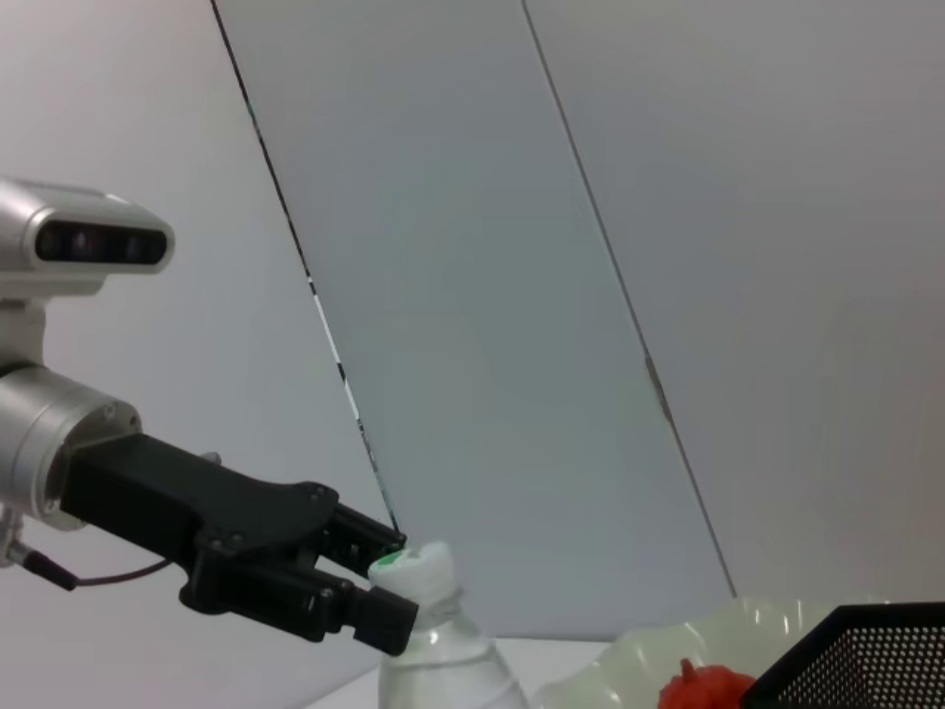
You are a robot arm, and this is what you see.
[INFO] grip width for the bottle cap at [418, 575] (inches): 1.1
